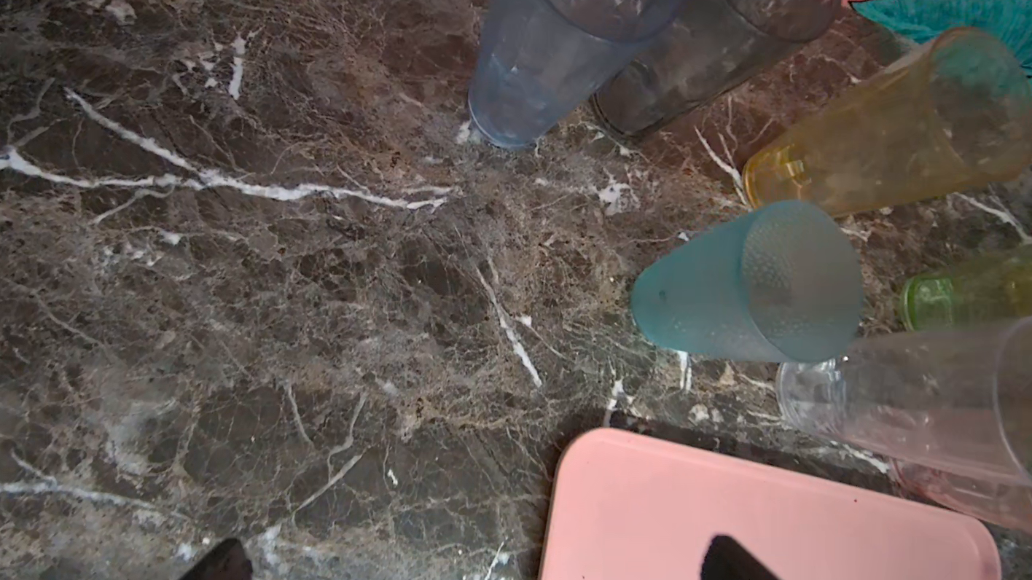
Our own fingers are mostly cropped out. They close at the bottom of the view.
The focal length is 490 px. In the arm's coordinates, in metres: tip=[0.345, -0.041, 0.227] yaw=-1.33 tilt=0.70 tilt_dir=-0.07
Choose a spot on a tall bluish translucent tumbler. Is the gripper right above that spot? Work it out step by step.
Tall bluish translucent tumbler: at (555, 59)
Going straight down, the gripper lands at: (375, 444)
Gap right in the picture ≈ 0.068 m
Gap up in the picture ≈ 0.174 m
Picture right, in the arm's axes = (cos(yaw), sin(yaw)) = (cos(-1.33), sin(-1.33)) = (0.238, -0.971)
Picture up, in the arm's axes = (-sin(yaw), cos(yaw)) = (0.971, 0.238)
Move = gap right × picture right + gap up × picture up = 0.068 × (0.238, -0.971) + 0.174 × (0.971, 0.238) = (0.185, -0.025) m
New position = tip + move = (0.345, -0.041) + (0.185, -0.025) = (0.530, -0.066) m
Distance to move = √(0.185² + (-0.025)²) = 0.187 m
Lined up (within 0.02 m)? 0.187 ≥ 0.02, so no
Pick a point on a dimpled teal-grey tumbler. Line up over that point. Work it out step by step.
Dimpled teal-grey tumbler: at (755, 293)
Going straight down, the gripper lands at: (375, 444)
Gap right in the picture ≈ 0.175 m
Gap up in the picture ≈ 0.073 m
Picture right, in the arm's axes = (cos(yaw), sin(yaw)) = (cos(-1.33), sin(-1.33)) = (0.238, -0.971)
Picture up, in the arm's axes = (-sin(yaw), cos(yaw)) = (0.971, 0.238)
Move = gap right × picture right + gap up × picture up = 0.175 × (0.238, -0.971) + 0.073 × (0.971, 0.238) = (0.113, -0.153) m
New position = tip + move = (0.345, -0.041) + (0.113, -0.153) = (0.458, -0.194) m
Distance to move = √(0.113² + (-0.153)²) = 0.190 m
Lined up before the move (within 0.02 m)? 0.190 ≥ 0.02, so no
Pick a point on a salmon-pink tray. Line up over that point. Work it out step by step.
Salmon-pink tray: at (890, 563)
Going straight down, the gripper lands at: (375, 444)
Gap right in the picture ≈ 0.387 m
Gap up in the picture ≈ -0.093 m
Picture right, in the arm's axes = (cos(yaw), sin(yaw)) = (cos(-1.33), sin(-1.33)) = (0.238, -0.971)
Picture up, in the arm's axes = (-sin(yaw), cos(yaw)) = (0.971, 0.238)
Move = gap right × picture right + gap up × picture up = 0.387 × (0.238, -0.971) + (-0.093) × (0.971, 0.238) = (0.002, -0.398) m
New position = tip + move = (0.345, -0.041) + (0.002, -0.398) = (0.347, -0.439) m
Distance to move = √(0.002² + (-0.398)²) = 0.398 m
Lined up before the move (within 0.02 m)? 0.398 ≥ 0.02, so no
